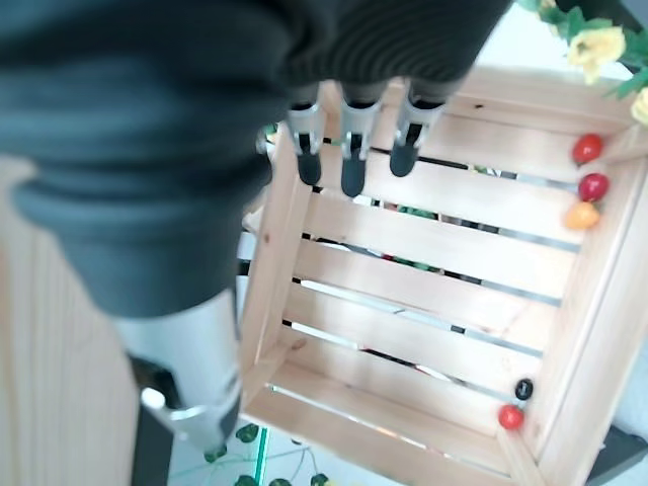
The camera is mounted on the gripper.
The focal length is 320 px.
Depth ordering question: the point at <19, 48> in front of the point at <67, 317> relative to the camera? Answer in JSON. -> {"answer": true}
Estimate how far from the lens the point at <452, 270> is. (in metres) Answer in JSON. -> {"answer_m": 0.368}
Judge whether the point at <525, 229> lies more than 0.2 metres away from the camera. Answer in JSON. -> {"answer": true}
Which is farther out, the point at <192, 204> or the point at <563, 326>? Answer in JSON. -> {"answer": "point at <563, 326>"}
